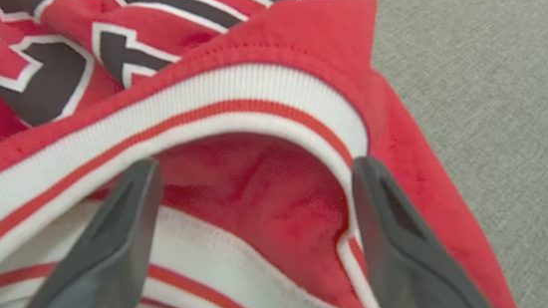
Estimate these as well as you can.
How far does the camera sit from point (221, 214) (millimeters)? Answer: I'd estimate 123 millimeters.
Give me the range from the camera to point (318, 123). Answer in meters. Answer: The depth is 0.11 meters.
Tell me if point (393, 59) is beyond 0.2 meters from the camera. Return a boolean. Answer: True
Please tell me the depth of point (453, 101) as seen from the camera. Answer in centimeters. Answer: Roughly 24 centimeters from the viewpoint.
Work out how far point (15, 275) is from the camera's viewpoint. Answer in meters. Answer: About 0.12 meters.
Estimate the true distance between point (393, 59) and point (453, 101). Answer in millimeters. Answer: I get 37 millimeters.
